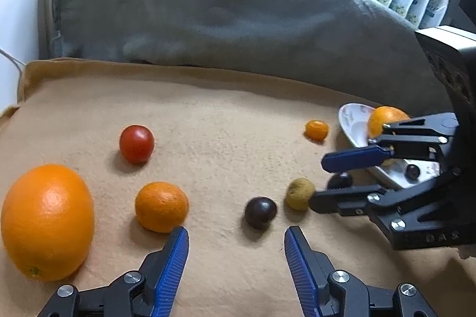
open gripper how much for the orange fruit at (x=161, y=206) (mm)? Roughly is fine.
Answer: 34
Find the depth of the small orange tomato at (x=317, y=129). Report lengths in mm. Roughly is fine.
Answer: 255
